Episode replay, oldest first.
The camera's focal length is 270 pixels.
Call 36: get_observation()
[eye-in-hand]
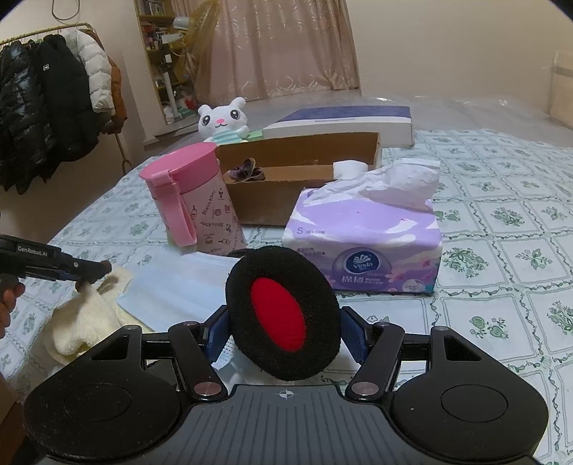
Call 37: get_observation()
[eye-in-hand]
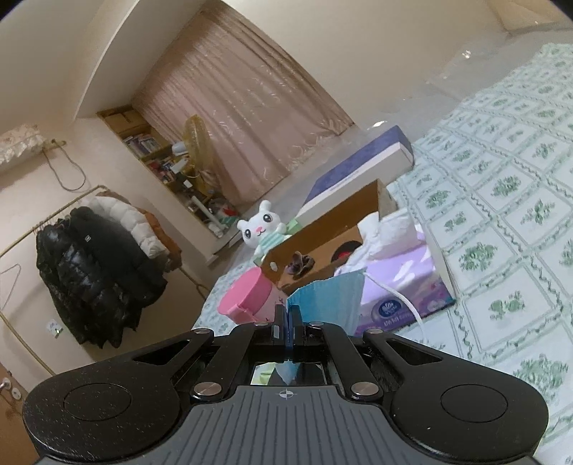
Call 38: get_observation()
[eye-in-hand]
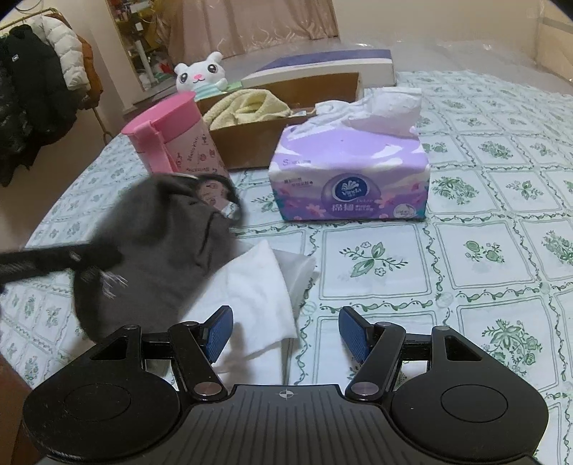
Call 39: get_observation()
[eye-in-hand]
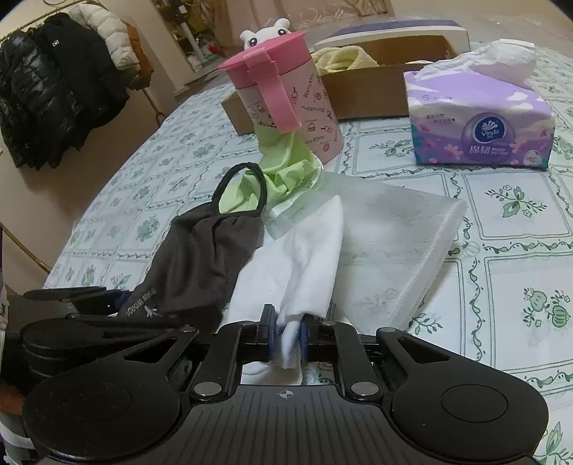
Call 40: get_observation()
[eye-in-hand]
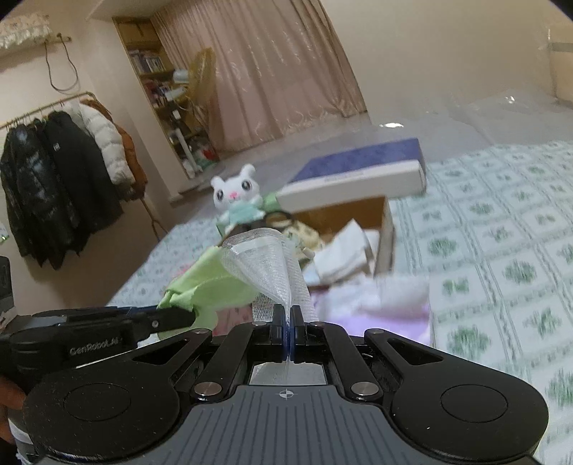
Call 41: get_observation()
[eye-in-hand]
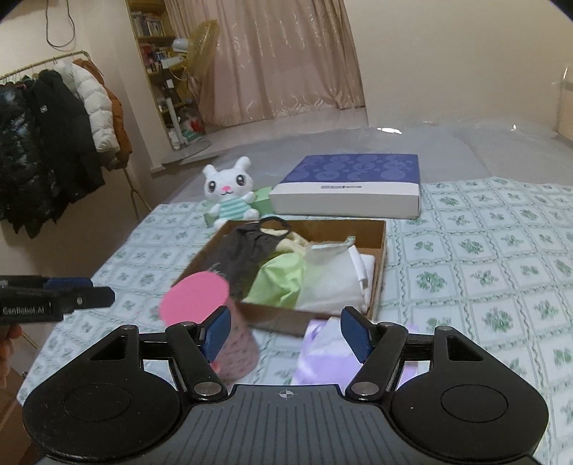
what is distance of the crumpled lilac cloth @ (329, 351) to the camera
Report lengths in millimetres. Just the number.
272
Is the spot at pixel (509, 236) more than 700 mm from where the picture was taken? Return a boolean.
False
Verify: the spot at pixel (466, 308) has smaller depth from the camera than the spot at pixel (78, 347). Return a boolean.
True
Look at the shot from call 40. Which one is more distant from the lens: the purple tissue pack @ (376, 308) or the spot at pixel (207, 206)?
spot at pixel (207, 206)
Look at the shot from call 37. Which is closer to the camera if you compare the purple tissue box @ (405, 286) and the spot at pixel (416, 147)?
purple tissue box @ (405, 286)
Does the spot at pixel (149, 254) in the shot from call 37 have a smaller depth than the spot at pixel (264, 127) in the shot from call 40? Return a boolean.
True
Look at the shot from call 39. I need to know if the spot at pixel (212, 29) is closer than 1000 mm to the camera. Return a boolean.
False
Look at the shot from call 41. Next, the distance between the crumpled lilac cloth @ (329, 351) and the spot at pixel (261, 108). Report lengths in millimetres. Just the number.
2137
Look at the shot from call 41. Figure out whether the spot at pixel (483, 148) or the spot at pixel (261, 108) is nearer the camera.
spot at pixel (483, 148)
